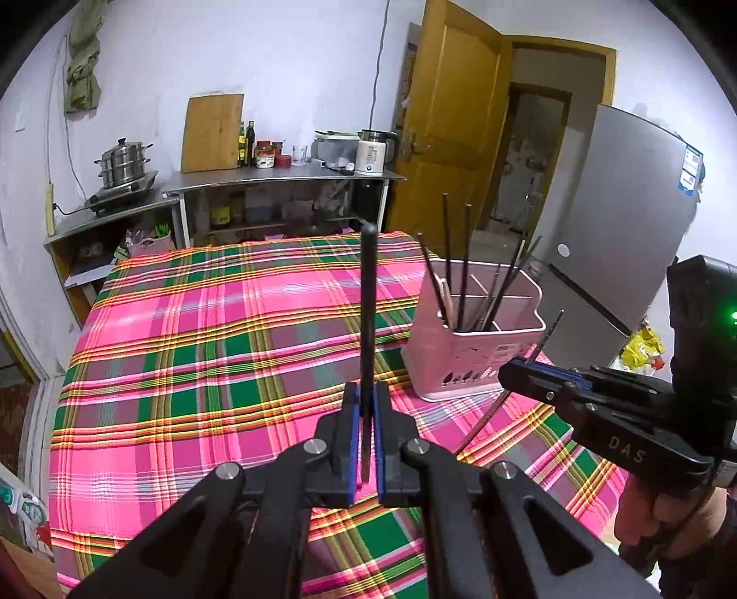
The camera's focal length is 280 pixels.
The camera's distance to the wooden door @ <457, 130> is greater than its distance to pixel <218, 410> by 1.1 m.
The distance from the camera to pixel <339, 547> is 0.2 m.
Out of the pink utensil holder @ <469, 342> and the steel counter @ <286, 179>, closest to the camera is the pink utensil holder.
